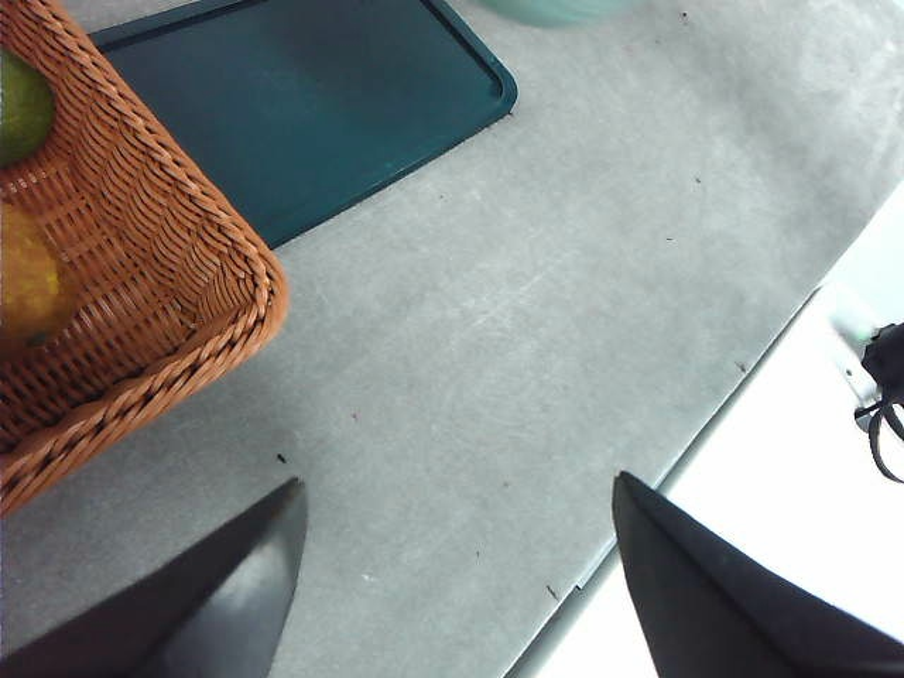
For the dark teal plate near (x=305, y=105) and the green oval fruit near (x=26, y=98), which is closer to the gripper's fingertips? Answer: The green oval fruit.
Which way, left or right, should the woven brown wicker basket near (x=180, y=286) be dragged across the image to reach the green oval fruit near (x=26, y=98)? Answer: Left.
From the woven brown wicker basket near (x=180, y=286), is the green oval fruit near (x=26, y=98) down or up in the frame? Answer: Up.
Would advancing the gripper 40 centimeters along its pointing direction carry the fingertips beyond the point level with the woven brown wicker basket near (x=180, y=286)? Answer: Yes.
